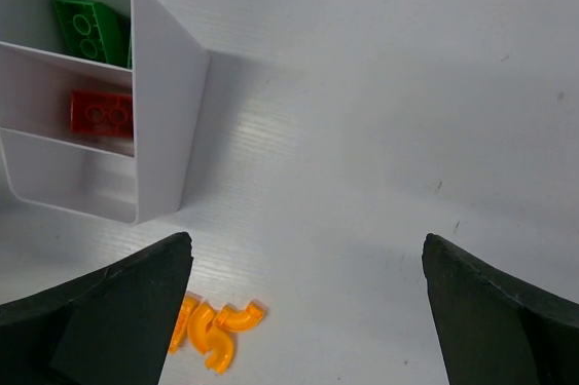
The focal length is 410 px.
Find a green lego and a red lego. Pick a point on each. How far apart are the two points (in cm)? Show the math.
Green lego: pixel (91, 28), depth ~ 27.1 cm
Red lego: pixel (100, 113), depth ~ 30.0 cm
Gap in the image plane ~ 5.3 cm
Depth gap = 30.0 - 27.1 = 2.9 cm
Straight-line distance = sqrt(gap in the image plane**2 + depth gap**2) = sqrt(5.3**2 + 2.9**2) = 6.0 cm
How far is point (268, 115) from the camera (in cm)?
33.6
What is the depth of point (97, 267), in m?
0.351
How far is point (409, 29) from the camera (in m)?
0.326
